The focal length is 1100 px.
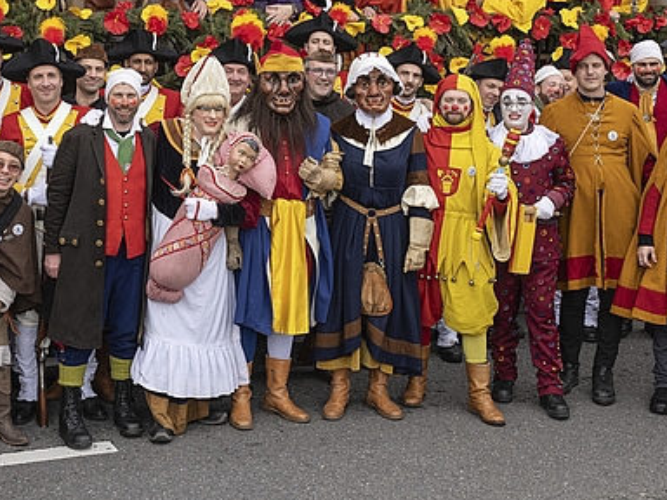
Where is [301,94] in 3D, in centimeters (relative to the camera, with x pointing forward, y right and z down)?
(613, -18, -86)

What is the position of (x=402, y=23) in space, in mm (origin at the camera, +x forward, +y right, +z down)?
(8630, 527, -1765)

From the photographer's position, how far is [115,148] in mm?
5670

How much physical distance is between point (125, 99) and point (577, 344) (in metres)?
3.16

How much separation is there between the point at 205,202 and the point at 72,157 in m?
0.73

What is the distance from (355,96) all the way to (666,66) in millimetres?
4472

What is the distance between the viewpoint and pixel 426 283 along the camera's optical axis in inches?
253

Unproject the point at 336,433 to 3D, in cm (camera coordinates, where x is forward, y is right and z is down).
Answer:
(611, -1, 96)

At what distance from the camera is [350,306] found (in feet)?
20.7

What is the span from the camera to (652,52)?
26.9 ft

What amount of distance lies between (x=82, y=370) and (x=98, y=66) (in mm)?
2125

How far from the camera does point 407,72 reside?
6.51 meters

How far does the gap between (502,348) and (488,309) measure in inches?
18.6

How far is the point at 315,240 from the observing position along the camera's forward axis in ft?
20.2

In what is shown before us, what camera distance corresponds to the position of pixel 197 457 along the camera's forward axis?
566 centimetres

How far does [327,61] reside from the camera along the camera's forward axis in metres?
6.57

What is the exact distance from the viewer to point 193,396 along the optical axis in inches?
231

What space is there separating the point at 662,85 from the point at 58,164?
488 cm
